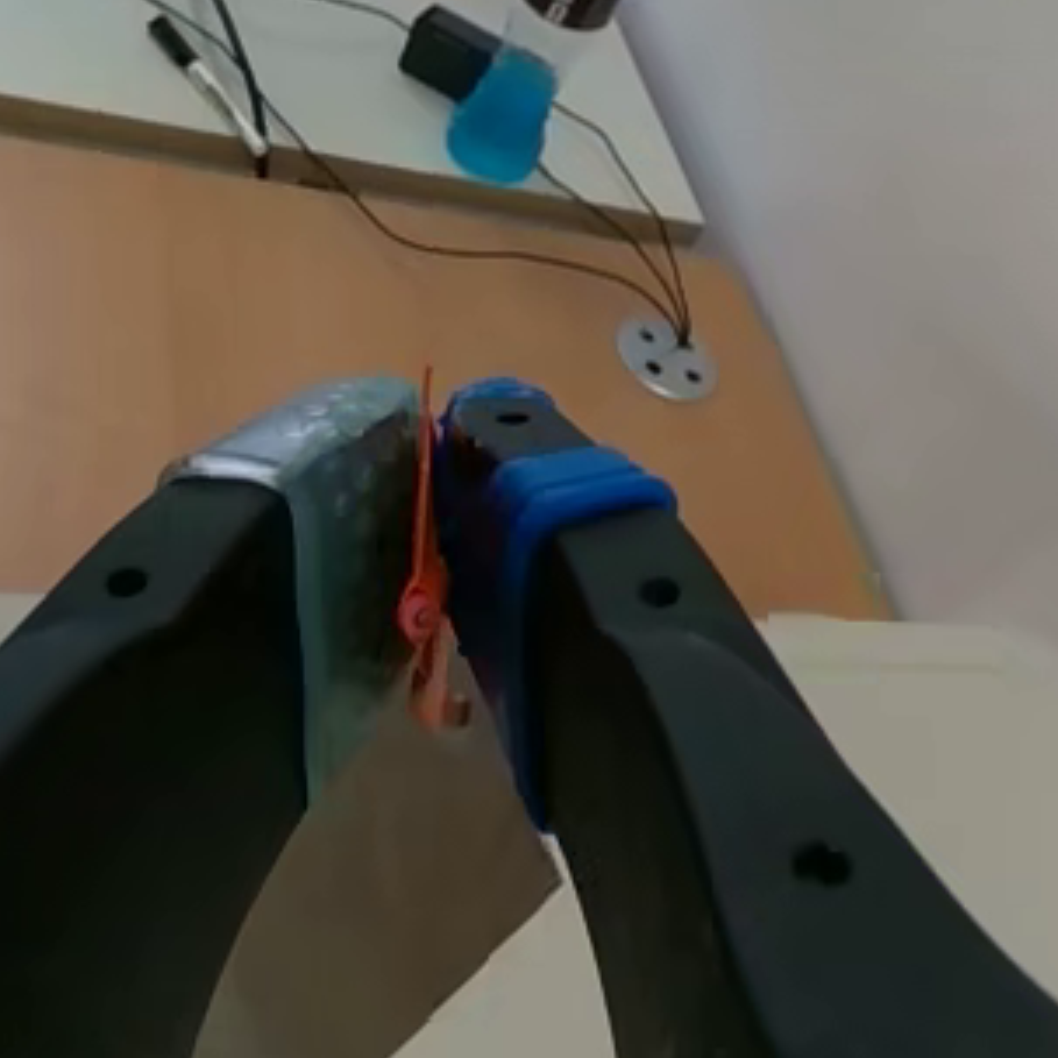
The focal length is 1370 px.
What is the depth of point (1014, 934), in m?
0.431
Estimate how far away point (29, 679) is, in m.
0.076
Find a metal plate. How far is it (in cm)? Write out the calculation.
Location: (672, 368)
Edges: (620, 337), (713, 383)
Span in pixels = √((713 - 620)² + (383 - 337)²) = 104 px
Physical span ≈ 7.0 cm
Distance from the camera = focal length · physical span / span in pixels = 1370 · 7.0 / 104 = 92.2 cm
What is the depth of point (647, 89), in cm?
117.2
